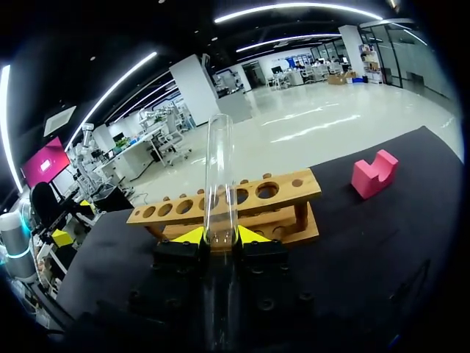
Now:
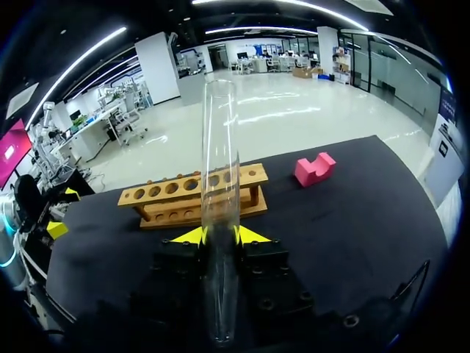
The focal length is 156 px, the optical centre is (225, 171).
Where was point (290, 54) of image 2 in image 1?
[321, 62]
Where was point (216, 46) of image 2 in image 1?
[250, 64]
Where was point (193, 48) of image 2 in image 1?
[228, 68]
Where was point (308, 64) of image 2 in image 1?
[340, 69]
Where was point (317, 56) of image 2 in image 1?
[347, 59]
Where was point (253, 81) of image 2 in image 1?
[292, 95]
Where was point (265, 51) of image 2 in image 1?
[297, 63]
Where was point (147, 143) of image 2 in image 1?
[192, 163]
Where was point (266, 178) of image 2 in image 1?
[317, 189]
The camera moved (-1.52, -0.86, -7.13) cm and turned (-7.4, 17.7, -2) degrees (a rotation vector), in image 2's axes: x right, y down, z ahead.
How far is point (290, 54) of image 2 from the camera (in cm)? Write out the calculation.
In image 1: (321, 62)
Lens distortion: too large to triangulate
Depth by eye ≈ 480.5 cm
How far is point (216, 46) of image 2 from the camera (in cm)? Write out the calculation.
In image 1: (250, 64)
Lens distortion: too large to triangulate
Depth by eye ≈ 478.2 cm
